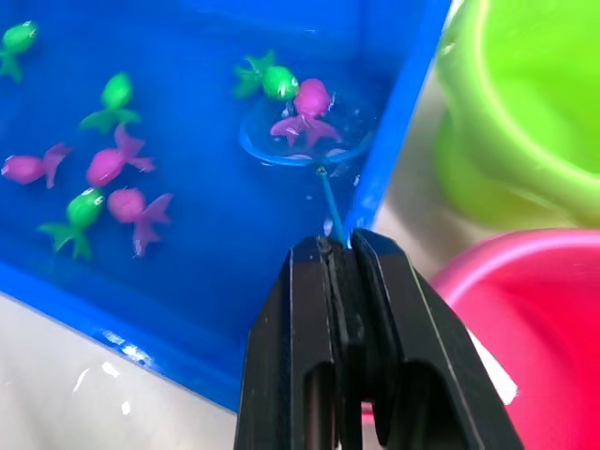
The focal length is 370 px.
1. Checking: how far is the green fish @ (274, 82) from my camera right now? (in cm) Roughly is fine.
about 19 cm
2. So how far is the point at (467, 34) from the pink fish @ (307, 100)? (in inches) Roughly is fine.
about 3 in
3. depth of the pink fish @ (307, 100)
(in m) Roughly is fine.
about 0.19 m
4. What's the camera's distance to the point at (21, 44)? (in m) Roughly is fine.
about 0.22 m
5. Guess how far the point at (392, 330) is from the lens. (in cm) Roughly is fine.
about 6 cm
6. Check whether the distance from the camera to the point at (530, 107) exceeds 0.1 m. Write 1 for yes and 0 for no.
1
